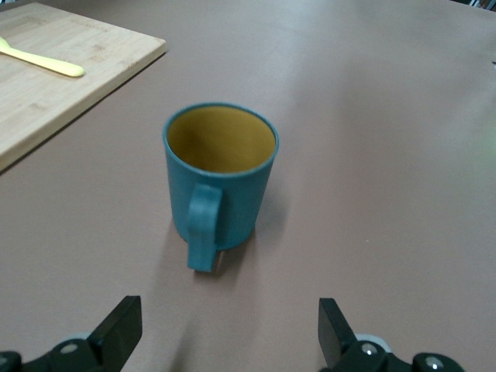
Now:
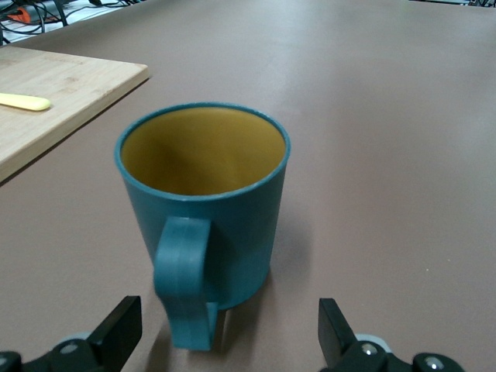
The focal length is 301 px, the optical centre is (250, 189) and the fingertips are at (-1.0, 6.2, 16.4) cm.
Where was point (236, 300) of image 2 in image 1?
[228, 245]
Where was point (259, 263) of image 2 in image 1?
[248, 223]
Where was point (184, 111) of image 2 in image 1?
[208, 107]
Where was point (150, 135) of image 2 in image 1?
[182, 122]
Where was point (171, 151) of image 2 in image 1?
[195, 134]
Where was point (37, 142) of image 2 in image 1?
[76, 106]
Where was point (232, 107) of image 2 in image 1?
[242, 109]
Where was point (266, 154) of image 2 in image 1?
[262, 147]
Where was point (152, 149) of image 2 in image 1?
[182, 132]
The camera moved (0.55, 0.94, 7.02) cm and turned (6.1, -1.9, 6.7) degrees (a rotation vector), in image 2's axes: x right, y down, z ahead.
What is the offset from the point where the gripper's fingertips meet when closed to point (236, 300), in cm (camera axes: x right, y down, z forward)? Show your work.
Same point in image 1: (228, 245)
Lens distortion: small
With the camera's turn undone = (228, 245) rotated by (-6.1, 1.9, -6.7) degrees = (246, 280)
Disparity in y = 280 - 300 = -20 px
Pixels from centre = 280 - 189 = 91 px
Depth = (focal length * move down - pixels from centre * move ahead) / disparity = (301 * 0.94 - 91 * 7.02) / (-20) = (282.94 - 638.82) / (-20) = -355.88 / (-20) = 17.8 cm
Right of the camera = (x - centre x) * depth / focal length = (236 - 250) * 17.8 / 301 = -0.8 cm
Down from the camera = (y - centre y) * depth / focal length = (300 - 189) * 17.8 / 301 = 6.6 cm
From the fingertips = (right, down, depth) - fingertips = (-0.8, 6.6, 17.8) - (-1.0, 6.2, 16.4) = (0.2, 0.4, 1.4) cm
Between the fingers? maybe
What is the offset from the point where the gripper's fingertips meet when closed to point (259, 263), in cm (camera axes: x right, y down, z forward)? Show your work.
Same point in image 1: (248, 223)
Lens distortion: small
With the camera's turn undone = (248, 223) rotated by (-6.1, 1.9, -6.7) degrees = (264, 255)
Disparity in y = 255 - 263 = -8 px, too small to triangulate
Depth by eye ~ 16.0 cm
Right of the camera = (x - centre x) * depth / focal length = (259 - 250) * 16.0 / 301 = 0.5 cm
Down from the camera = (y - centre y) * depth / focal length = (263 - 189) * 16.0 / 301 = 3.9 cm
From the fingertips = (right, down, depth) - fingertips = (0.5, 3.9, 16.0) - (-1.0, 6.2, 16.4) = (1.5, -2.3, -0.4) cm
Between the fingers? no
